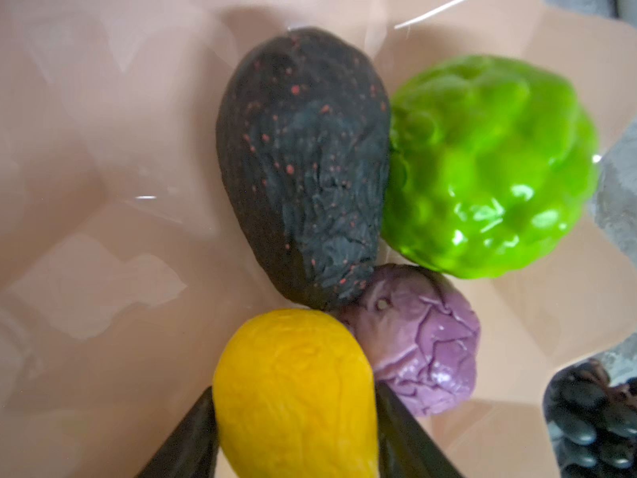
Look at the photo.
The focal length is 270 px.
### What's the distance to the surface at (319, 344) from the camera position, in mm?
It's 76mm away.

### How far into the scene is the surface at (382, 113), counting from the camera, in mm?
79mm.

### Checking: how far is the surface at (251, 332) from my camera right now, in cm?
About 7.7cm from the camera.

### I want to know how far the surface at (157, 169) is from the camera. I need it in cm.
Somewhere near 8.3cm.

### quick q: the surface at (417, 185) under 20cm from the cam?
Yes.

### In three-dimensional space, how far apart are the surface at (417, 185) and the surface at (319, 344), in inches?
That's roughly 2.1in.

